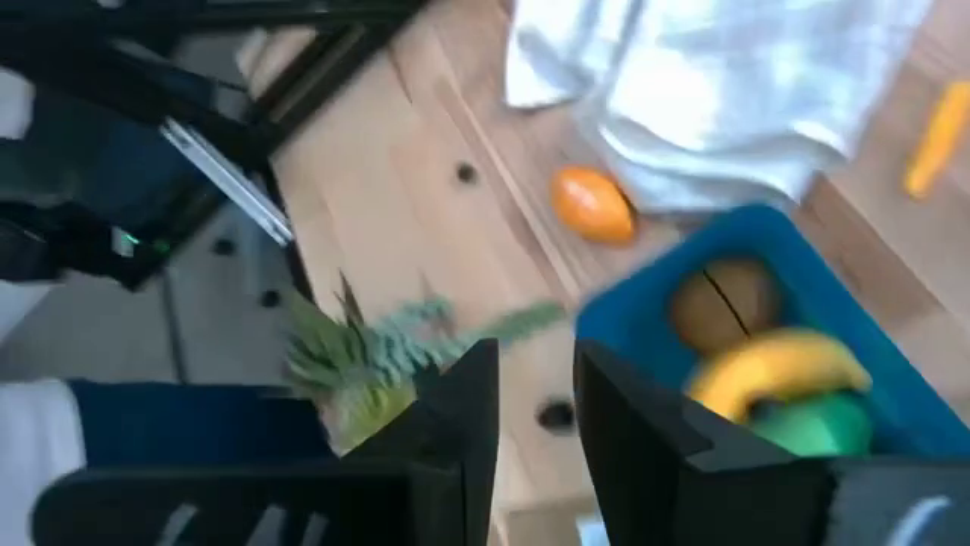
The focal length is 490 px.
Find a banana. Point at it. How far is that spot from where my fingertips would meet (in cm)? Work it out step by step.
Where the fingertips would meet: pixel (542, 357), depth ≈ 10.9 cm
Banana: pixel (793, 363), depth ≈ 25.9 cm
Ahead = object depth - fingertip depth = 25.9 - 10.9 = 15.0 cm
Right of the fingertips ≈ 14.8 cm
Down from the fingertips ≈ 2.9 cm
Distance = sqrt(ahead^2 + right^2 + down^2) = sqrt(15.0^2 + 14.8^2 + 2.9^2) = 21.3 cm
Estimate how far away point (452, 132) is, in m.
0.443
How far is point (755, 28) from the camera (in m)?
0.302
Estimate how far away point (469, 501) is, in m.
0.064
